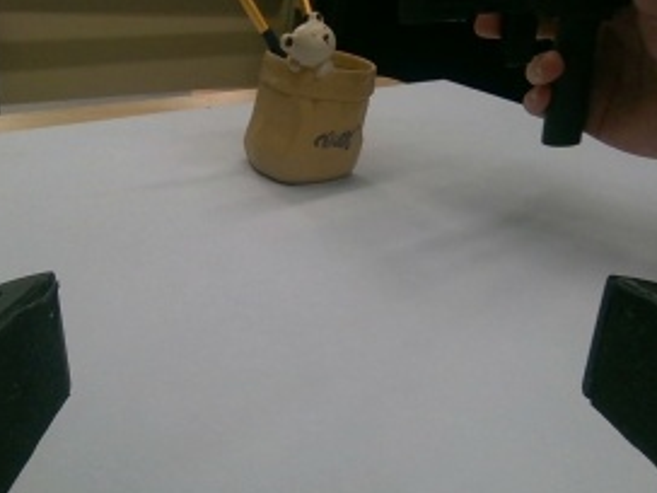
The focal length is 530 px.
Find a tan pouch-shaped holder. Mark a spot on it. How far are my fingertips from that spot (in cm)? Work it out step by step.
Where the fingertips would meet: pixel (317, 294), depth ≈ 11.2 cm
Tan pouch-shaped holder: pixel (303, 134), depth ≈ 34.1 cm
Ahead = object depth - fingertip depth = 34.1 - 11.2 = 22.9 cm
Right of the fingertips ≈ 1.1 cm
Down from the fingertips ≈ -10.0 cm
Total distance = sqrt(ahead^2 + right^2 + down^2) = sqrt(22.9^2 + 1.1^2 + (-10.0)^2) = 25.0 cm
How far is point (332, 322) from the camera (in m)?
0.243
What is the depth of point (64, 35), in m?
1.474
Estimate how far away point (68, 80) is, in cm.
154.9
